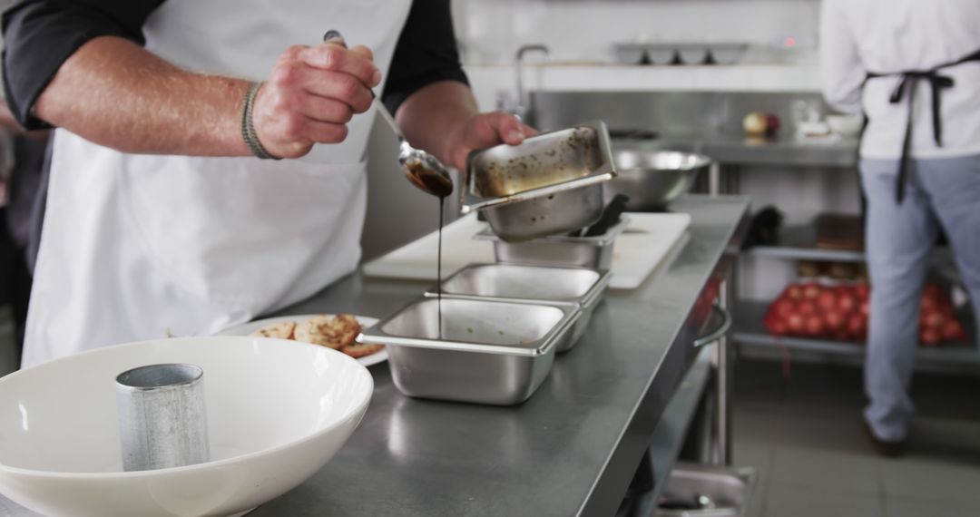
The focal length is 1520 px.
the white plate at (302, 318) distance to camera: 1.60 meters
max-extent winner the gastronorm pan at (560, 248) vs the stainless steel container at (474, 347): the stainless steel container
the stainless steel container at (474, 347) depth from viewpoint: 1.32 meters
